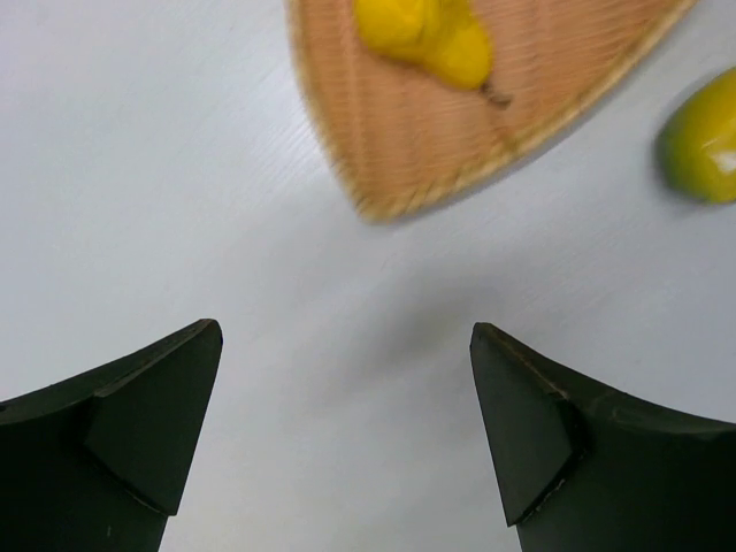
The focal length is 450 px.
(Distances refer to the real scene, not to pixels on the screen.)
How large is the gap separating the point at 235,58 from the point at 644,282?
31.2cm

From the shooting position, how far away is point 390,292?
32.6cm

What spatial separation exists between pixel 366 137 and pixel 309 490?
287 millimetres

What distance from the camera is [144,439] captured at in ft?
0.33

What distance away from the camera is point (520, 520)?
104 millimetres

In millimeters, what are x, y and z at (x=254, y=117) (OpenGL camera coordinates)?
(-72, 111, -308)

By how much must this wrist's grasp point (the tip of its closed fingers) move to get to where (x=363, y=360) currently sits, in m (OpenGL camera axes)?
(0.009, -0.044, -0.192)

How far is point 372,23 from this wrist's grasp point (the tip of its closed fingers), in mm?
176

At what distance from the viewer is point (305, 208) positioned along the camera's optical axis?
0.32m

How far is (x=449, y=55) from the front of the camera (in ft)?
0.82

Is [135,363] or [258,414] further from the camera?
[258,414]

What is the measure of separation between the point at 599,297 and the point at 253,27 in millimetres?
293

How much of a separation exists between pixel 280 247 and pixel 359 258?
0.192ft

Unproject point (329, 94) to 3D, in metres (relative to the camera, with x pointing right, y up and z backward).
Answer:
(-0.018, 0.114, -0.277)

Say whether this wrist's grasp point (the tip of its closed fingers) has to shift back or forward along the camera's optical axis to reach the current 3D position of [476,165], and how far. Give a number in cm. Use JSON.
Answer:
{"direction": "forward", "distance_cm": 11.7}

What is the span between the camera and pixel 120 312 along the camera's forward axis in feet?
1.19

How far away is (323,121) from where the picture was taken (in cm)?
27.7

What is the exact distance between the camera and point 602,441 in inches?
2.67

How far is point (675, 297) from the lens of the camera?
0.979ft

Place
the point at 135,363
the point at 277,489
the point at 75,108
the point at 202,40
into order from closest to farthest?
the point at 135,363 < the point at 202,40 < the point at 75,108 < the point at 277,489

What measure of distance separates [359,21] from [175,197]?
0.18m

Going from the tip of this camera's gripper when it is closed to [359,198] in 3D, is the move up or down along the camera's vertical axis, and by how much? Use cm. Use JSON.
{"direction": "up", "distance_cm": 6.6}

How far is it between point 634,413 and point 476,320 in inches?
9.89

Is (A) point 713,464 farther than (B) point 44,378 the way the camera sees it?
No

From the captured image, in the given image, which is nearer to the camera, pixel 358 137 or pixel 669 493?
pixel 669 493

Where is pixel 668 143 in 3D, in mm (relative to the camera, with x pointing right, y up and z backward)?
(176, 78, -254)

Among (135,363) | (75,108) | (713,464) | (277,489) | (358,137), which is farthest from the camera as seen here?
(277,489)
